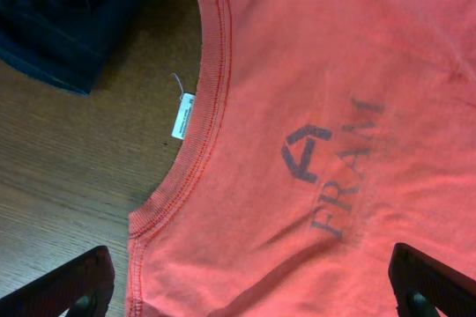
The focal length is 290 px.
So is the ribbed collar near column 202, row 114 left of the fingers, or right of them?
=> left
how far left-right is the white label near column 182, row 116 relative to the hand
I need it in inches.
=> 2.0 inches left
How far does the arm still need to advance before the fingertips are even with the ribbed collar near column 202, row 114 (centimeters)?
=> 12.3 centimeters
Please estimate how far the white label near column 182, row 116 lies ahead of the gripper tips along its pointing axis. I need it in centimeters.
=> 12.5 centimeters
